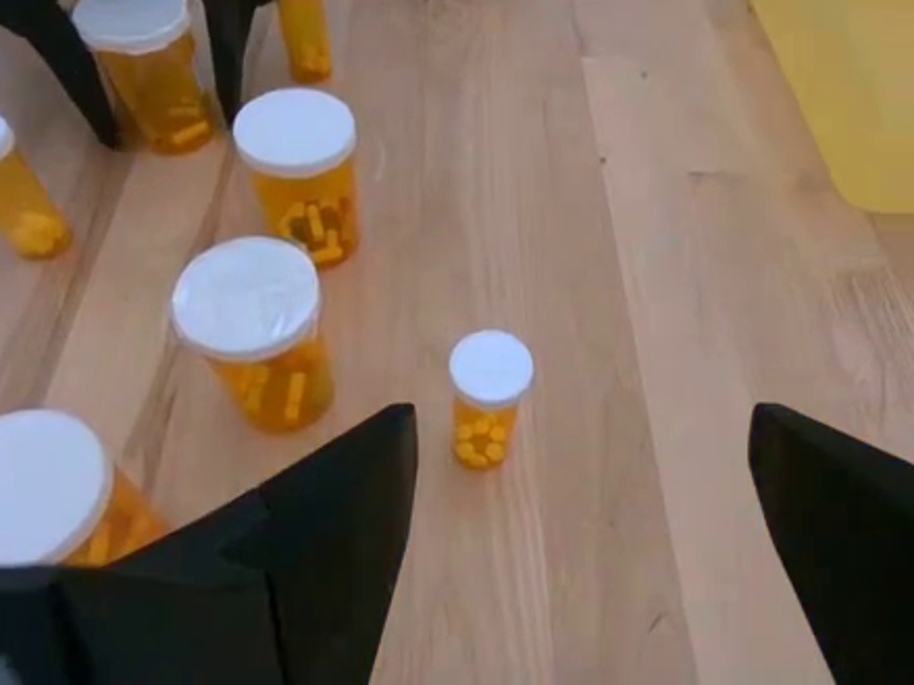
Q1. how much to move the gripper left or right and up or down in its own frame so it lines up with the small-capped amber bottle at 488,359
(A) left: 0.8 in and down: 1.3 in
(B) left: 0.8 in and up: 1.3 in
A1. (A)

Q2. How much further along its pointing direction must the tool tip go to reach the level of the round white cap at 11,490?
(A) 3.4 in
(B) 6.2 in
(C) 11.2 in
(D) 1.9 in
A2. (D)

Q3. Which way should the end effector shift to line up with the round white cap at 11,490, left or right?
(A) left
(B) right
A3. (A)

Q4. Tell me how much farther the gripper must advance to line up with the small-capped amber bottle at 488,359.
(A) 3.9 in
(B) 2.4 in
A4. (A)

